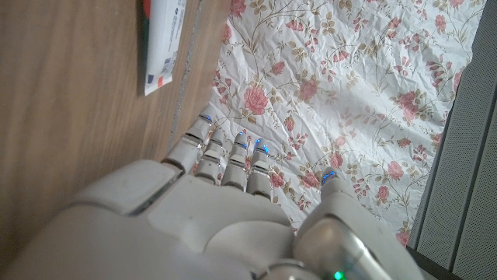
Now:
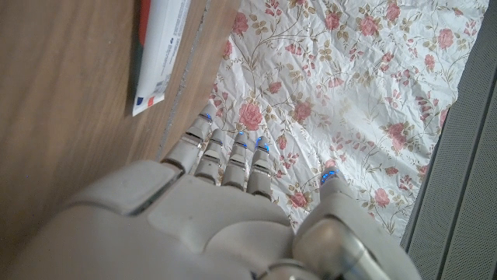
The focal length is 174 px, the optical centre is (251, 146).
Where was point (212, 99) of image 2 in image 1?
[215, 87]
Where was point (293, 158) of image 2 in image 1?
[302, 138]
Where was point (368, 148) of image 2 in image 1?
[378, 121]
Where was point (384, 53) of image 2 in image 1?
[390, 18]
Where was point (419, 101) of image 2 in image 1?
[431, 66]
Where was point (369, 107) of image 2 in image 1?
[377, 79]
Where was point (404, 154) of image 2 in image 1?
[417, 124]
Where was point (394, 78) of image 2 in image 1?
[403, 45]
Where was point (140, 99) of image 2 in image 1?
[151, 77]
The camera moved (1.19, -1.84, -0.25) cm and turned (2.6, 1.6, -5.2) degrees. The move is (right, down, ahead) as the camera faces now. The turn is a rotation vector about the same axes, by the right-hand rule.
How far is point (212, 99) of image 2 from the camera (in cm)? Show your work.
Same point in image 1: (215, 87)
Lens distortion: small, but non-square pixels can throw off triangulation
Estimated depth ≈ 53.8 cm
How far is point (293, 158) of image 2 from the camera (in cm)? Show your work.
Same point in image 1: (302, 138)
Lens distortion: small
Without the rotation = (302, 138) rotated by (-2.6, -1.6, 5.2) degrees = (297, 150)
Parallax in y = 150 - 158 = -8 px, too small to triangulate
Estimated depth ≈ 57.2 cm
